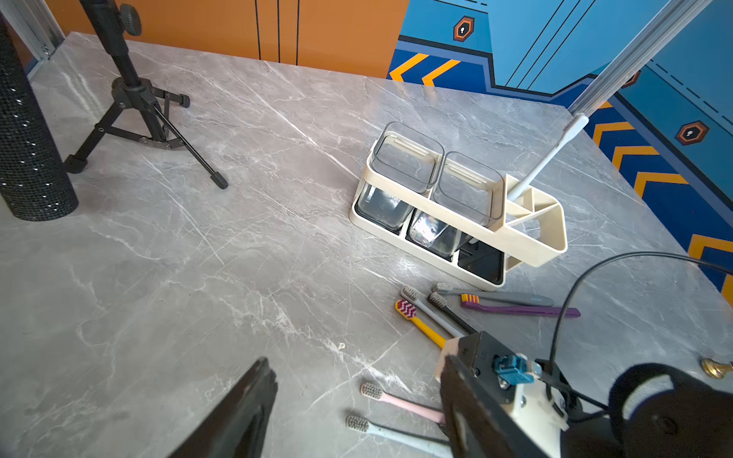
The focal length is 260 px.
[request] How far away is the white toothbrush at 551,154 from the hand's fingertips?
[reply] 29.9 cm
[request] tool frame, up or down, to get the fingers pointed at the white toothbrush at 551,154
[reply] up
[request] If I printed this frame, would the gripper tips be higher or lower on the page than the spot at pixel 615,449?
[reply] higher
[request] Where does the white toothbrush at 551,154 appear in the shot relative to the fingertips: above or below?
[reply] above
